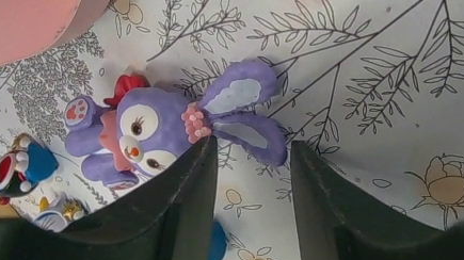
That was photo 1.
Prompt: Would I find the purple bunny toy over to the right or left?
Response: left

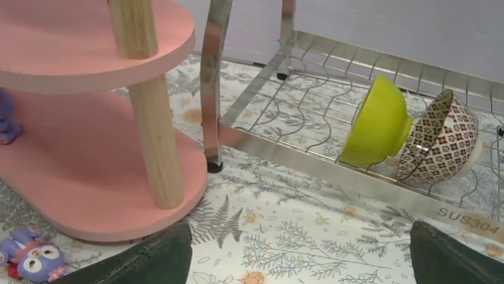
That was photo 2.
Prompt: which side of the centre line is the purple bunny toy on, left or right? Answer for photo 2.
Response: left

